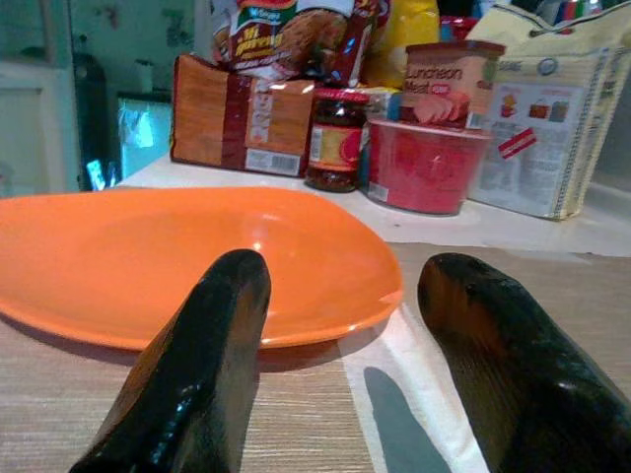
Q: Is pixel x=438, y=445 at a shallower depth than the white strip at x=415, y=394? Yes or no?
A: yes
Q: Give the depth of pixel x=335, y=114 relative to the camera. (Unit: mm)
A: 408 mm, roughly.
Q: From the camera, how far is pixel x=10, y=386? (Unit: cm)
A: That's 12.1 cm.
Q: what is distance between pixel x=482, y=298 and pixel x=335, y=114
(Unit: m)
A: Just about 0.358 m.
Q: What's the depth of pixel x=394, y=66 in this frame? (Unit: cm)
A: The depth is 46.3 cm.
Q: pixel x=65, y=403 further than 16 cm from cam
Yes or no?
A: no
